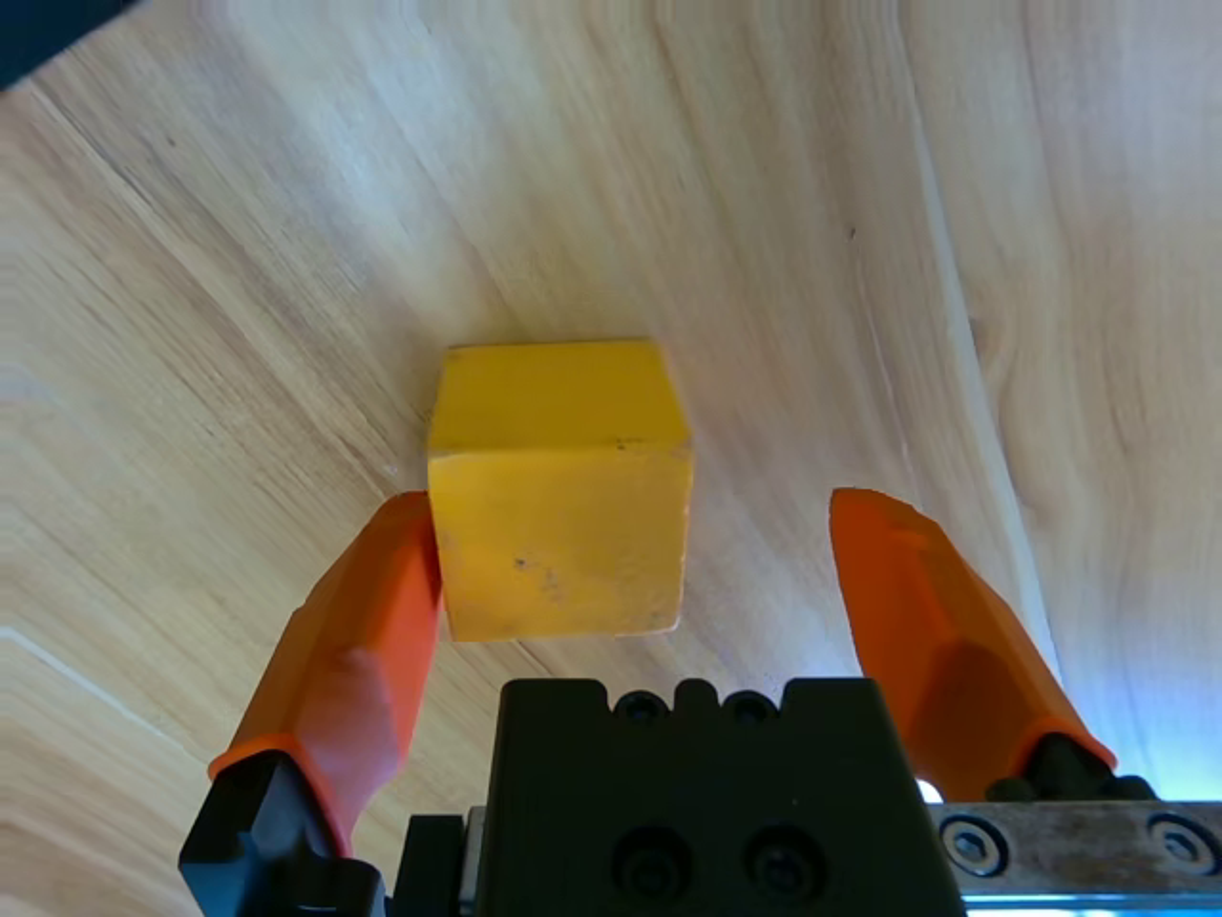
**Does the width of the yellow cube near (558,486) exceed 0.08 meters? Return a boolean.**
False

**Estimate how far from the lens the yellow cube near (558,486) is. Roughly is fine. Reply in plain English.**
Somewhere near 0.11 meters.

